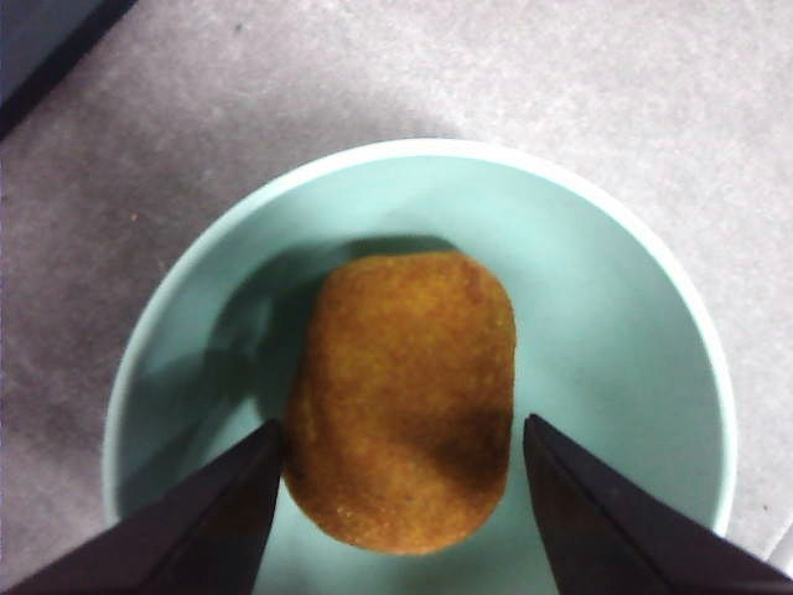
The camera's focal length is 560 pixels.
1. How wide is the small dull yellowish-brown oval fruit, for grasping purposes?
My estimate is 48 mm.
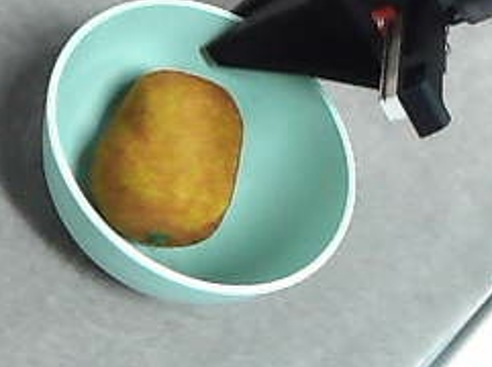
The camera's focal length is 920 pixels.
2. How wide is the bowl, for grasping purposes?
My estimate is 120 mm.
